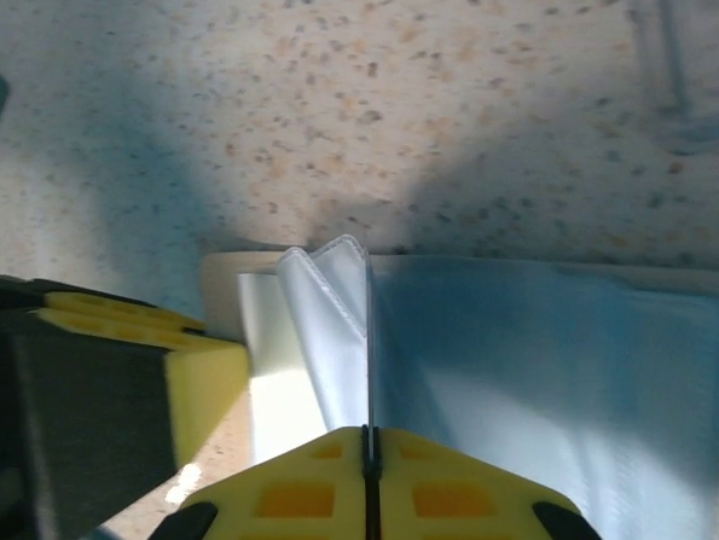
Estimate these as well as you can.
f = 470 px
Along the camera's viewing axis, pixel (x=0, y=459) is 4.5 inches out.
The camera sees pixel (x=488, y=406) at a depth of 4.8 inches.
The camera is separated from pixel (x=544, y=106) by 4.1 inches.
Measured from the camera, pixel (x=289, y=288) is 5.9 inches away.
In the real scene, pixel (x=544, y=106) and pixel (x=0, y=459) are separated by 6.0 inches, point to point.
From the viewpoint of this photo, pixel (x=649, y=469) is 4.0 inches away.
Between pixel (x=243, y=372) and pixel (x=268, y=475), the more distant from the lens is pixel (x=243, y=372).
